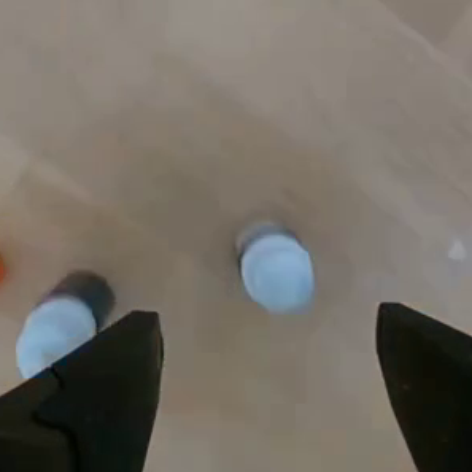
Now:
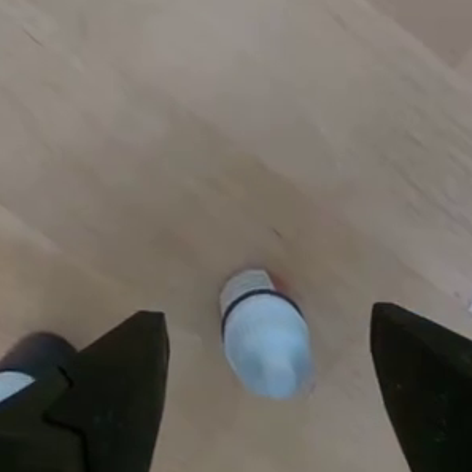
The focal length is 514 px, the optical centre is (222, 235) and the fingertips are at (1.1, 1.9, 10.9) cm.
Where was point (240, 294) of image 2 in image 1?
[254, 235]
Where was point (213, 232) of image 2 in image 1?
[230, 185]
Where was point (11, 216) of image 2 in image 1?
[53, 173]
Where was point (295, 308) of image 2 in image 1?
[301, 244]
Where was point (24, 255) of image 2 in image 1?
[64, 205]
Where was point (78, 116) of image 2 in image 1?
[111, 86]
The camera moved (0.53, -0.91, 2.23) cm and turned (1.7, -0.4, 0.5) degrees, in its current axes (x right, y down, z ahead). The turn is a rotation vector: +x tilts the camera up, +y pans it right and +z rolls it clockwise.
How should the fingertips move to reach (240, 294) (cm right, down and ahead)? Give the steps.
In image 1: (254, 235)
Lens distortion: small
Without the rotation = (254, 235) rotated by (-1.7, 0.4, -0.5) degrees = (258, 250)
Shift in y = 250 - 294 = -44 px
Pixels from centre = 250 - 235 = 15 px
Depth = (focal length × move down - pixels from centre × move ahead) / shift = (514 × (-0.91) - 15 × 2.23) / (-44) = (-467.74 - 33.45) / (-44) = -501.19 / (-44) = 11.4 cm
Right of the camera = (x - centre x) × depth / focal length = (240 - 222) × 11.4 / 514 = 0.4 cm
Down from the camera = (y - centre y) × depth / focal length = (294 - 235) × 11.4 / 514 = 1.3 cm
From the fingertips = (right, down, depth) - fingertips = (0.4, 1.3, 11.4) - (1.1, 1.9, 10.9) = (-0.7, -0.6, 0.5) cm
Is that point where the fingertips would close? maybe
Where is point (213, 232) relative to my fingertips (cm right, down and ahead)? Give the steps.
In image 1: (230, 185)
Lens distortion: small
Without the rotation = (230, 185) rotated by (-1.7, 0.4, -0.5) degrees = (233, 200)
Shift in y = 200 - 232 = -32 px
Pixels from centre = 200 - 235 = -35 px
Depth = (focal length × move down - pixels from centre × move ahead) / shift = (514 × (-0.91) - (-35) × 2.23) / (-32) = (-467.74 - (-78.05)) / (-32) = -389.69 / (-32) = 12.2 cm
Right of the camera = (x - centre x) × depth / focal length = (213 - 222) × 12.2 / 514 = -0.2 cm
Down from the camera = (y - centre y) × depth / focal length = (232 - 235) × 12.2 / 514 = -0.1 cm
From the fingertips = (right, down, depth) - fingertips = (-0.2, -0.1, 12.2) - (1.1, 1.9, 10.9) = (-1.3, -2.0, 1.3) cm
Is that point where the fingertips would close? no
